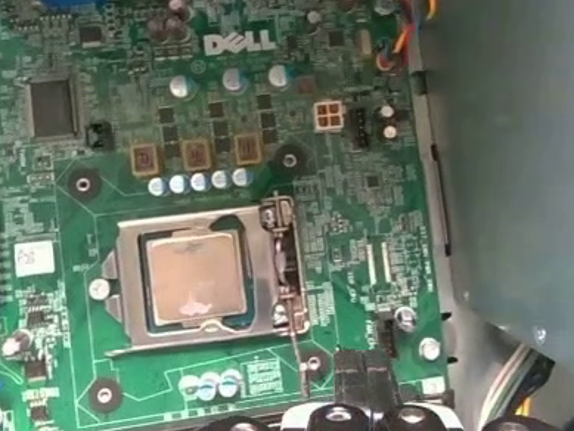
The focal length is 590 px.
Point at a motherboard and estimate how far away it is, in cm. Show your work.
Location: (137, 207)
Edge pixels: (154, 0), (154, 424)
Apparent span = 424 - 0 = 424 px
Actual span ~ 15.3 cm
Depth = focal length * actual span / apparent span = 590 * 15.3 / 424 = 21.3 cm
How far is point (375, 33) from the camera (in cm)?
22.4
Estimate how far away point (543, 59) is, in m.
0.136
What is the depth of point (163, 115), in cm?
21.3
